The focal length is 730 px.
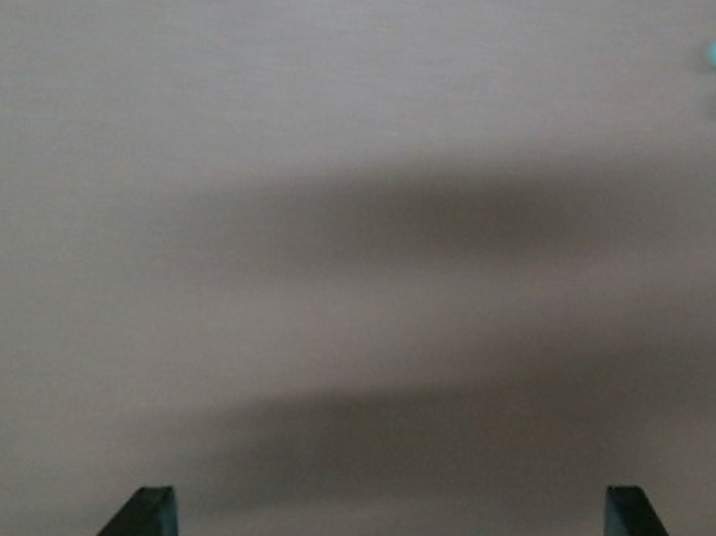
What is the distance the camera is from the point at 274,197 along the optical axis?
8.59 inches

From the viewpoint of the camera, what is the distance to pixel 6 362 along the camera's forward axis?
0.782 feet

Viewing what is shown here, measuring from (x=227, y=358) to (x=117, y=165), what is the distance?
66mm

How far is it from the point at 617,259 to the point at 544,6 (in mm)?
77

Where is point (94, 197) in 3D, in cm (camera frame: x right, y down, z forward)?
(-7.7, -2.1, 22.4)

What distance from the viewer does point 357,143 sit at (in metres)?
0.212

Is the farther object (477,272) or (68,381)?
(68,381)

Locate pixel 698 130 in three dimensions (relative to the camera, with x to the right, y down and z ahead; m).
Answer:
(0.099, -0.040, 0.201)

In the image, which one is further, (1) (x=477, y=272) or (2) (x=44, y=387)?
(2) (x=44, y=387)

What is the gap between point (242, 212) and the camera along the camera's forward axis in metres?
0.220

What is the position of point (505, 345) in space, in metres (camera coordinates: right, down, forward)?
(0.045, 0.024, 0.222)

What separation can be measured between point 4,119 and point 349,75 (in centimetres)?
10.1

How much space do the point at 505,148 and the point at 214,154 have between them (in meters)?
0.085

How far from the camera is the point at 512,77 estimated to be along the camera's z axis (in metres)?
0.203

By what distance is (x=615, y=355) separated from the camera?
0.718 feet

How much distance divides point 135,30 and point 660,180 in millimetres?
158

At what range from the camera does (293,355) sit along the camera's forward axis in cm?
22.9

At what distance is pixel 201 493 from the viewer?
24.2cm

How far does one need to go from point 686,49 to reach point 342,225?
11.3 centimetres

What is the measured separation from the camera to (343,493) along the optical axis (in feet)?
0.780
